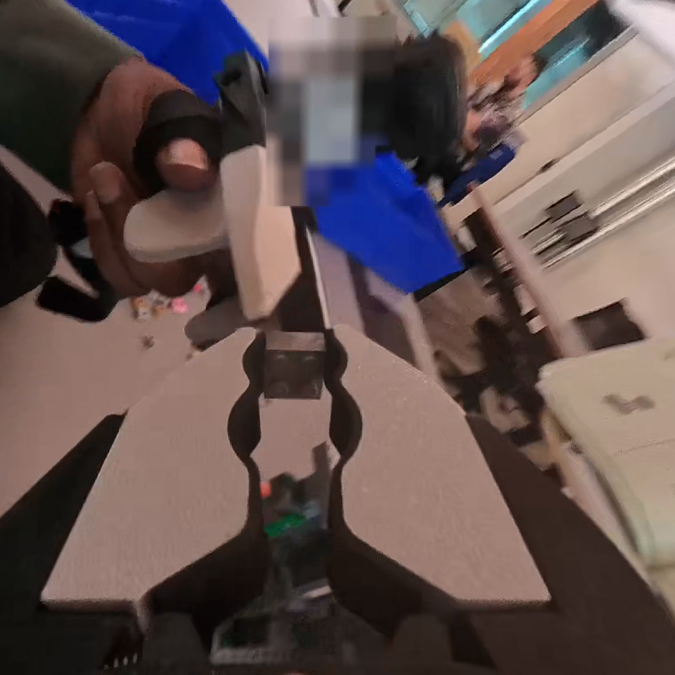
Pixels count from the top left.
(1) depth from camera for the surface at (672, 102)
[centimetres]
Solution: Approximately 479.5 centimetres
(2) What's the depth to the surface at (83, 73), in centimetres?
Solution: Approximately 20.3 centimetres
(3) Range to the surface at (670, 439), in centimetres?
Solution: Approximately 42.3 centimetres
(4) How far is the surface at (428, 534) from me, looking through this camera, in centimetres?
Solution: Approximately 7.2 centimetres
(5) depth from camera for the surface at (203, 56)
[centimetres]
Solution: Approximately 58.7 centimetres
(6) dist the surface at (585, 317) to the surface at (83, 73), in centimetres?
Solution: Approximately 288.2 centimetres
